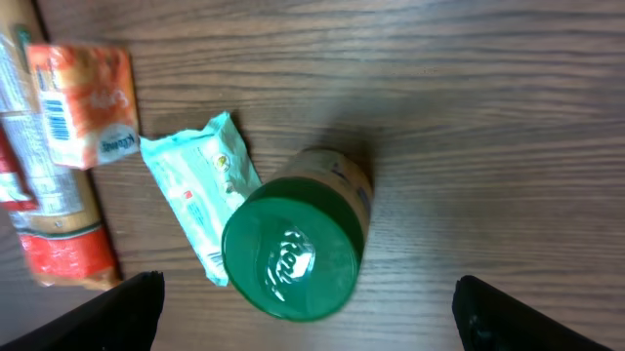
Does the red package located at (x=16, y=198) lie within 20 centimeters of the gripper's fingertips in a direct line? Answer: Nope.
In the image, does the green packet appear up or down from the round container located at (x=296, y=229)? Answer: Up.
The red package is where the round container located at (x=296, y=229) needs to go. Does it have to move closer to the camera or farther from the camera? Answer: Farther.
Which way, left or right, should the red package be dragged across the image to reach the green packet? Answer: Right.
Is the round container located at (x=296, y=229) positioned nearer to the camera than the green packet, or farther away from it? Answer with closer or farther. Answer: Closer.
